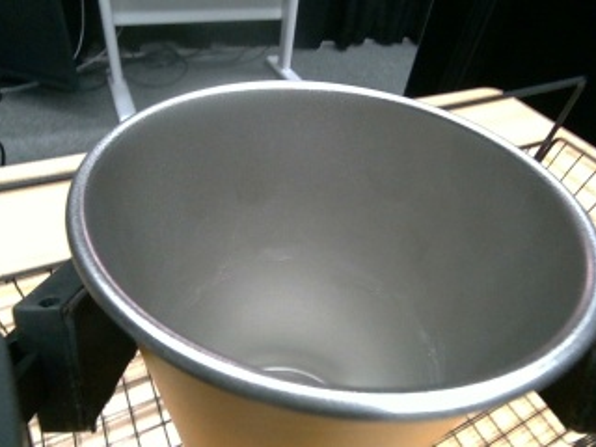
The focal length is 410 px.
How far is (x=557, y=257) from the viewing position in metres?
0.063

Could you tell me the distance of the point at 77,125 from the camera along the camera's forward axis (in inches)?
54.37

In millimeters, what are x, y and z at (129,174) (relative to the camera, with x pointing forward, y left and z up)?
(71, 30, 9)

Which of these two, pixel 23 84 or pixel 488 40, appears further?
pixel 23 84

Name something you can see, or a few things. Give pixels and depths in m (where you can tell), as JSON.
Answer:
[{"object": "basket mesh", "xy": [595, 198]}, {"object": "cup", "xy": [325, 270], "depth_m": 0.110}]

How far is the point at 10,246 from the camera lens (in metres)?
0.249

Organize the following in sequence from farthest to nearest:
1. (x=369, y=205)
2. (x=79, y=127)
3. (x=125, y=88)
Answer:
(x=125, y=88) → (x=79, y=127) → (x=369, y=205)

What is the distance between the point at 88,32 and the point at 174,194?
186.3cm

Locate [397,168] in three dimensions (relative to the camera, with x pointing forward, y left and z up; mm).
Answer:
(92, -22, 12)

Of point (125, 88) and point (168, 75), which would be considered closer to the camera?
point (125, 88)

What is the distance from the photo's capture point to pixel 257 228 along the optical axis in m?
0.102

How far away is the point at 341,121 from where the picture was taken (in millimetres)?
92

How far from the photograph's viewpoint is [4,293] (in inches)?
8.96

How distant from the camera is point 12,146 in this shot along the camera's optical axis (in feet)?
4.133

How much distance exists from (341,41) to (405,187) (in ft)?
7.554

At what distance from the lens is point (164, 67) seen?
1.737 meters

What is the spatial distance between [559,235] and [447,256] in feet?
0.082

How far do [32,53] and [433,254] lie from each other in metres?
1.573
